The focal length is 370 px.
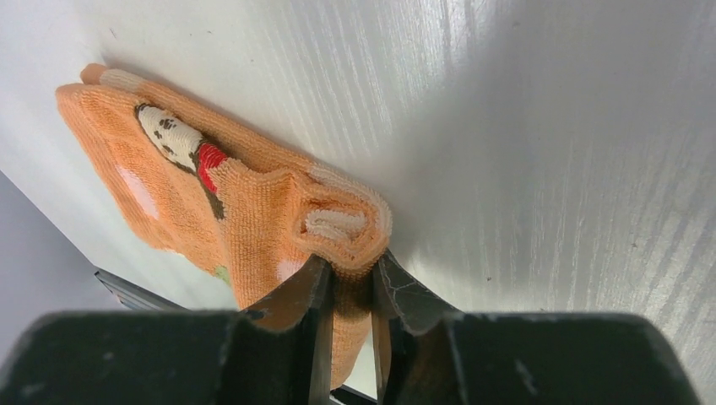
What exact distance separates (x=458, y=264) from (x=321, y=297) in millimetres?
68

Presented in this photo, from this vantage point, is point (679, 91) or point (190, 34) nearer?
point (679, 91)

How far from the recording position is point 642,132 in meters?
0.080

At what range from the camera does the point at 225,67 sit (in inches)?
5.32

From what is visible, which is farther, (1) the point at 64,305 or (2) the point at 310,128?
(1) the point at 64,305

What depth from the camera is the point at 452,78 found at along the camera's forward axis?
3.70 inches

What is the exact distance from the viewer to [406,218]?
136mm

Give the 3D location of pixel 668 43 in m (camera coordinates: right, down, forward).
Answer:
(0.059, -0.030, 0.069)

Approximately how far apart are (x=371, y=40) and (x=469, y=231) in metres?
0.069

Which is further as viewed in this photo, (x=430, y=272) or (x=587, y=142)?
(x=430, y=272)

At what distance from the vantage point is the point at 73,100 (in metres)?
0.164

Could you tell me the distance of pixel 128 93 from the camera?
159 millimetres

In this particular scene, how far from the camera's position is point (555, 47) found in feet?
0.257

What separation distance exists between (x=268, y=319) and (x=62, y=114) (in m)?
0.174

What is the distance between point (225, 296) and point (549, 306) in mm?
264

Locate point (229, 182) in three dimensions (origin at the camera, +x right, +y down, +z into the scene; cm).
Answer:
(-5.0, -0.8, 14.4)

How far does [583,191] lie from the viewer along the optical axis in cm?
9.5

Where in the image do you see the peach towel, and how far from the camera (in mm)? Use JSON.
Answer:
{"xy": [194, 181], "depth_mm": 164}
